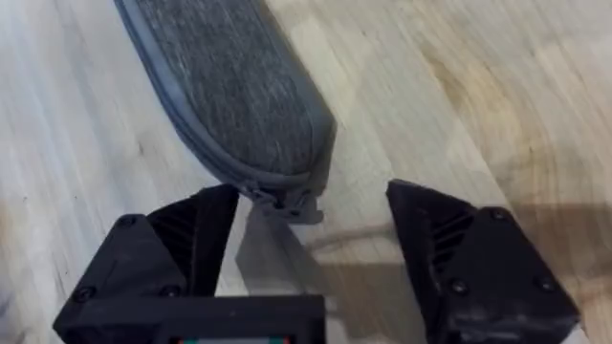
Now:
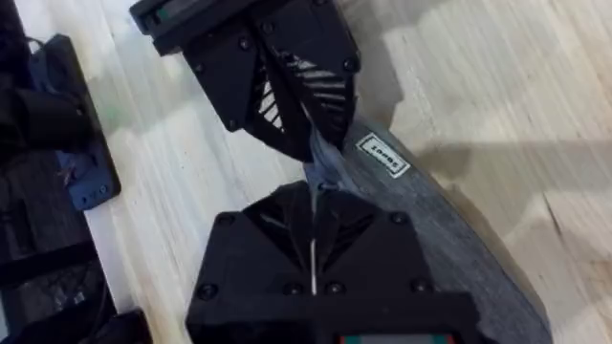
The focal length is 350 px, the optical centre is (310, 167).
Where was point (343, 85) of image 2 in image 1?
moved
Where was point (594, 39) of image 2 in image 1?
out of view
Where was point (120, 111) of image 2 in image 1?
out of view
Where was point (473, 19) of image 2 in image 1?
out of view
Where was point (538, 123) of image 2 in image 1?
out of view
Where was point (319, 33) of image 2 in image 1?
out of view
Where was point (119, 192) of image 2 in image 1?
out of view
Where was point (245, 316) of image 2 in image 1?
on the gripper
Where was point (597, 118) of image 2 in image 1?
out of view
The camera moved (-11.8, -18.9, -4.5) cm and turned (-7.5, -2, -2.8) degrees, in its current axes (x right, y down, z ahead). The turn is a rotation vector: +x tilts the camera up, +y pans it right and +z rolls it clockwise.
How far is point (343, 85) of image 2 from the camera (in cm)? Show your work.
Match in image 1: it moved, so can't triangulate
Depth by eye: about 19.2 cm
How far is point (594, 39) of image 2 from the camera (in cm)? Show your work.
Match in image 1: out of view, so can't triangulate
Depth by eye: about 23.0 cm
